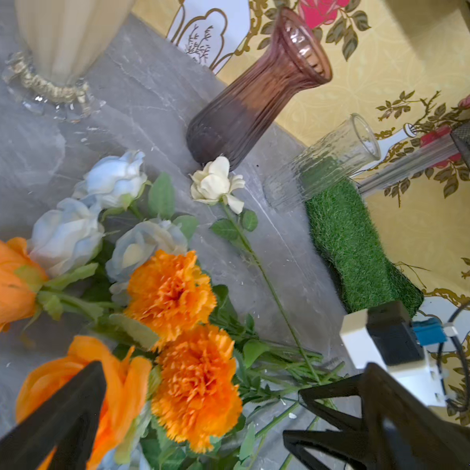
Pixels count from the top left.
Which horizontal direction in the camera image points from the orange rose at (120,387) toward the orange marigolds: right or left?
right
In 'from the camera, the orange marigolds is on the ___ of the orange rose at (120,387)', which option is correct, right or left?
right
